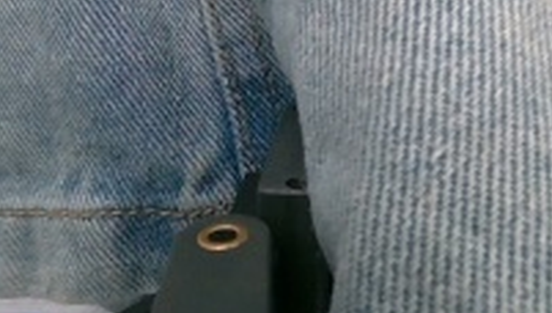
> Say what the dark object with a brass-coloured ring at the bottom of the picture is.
It is part of a dark grey gripper.
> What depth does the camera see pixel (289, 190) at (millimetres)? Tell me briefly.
Roughly 86 millimetres.
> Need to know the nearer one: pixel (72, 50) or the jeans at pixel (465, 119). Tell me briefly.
The jeans at pixel (465, 119), I think.
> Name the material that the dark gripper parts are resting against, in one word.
Denim
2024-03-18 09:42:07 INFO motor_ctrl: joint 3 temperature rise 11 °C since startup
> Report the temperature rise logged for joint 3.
11 °C since startup
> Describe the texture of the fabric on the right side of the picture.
It has fine, pale blue-grey ribbed lines running up and down.
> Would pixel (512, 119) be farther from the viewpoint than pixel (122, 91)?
No.
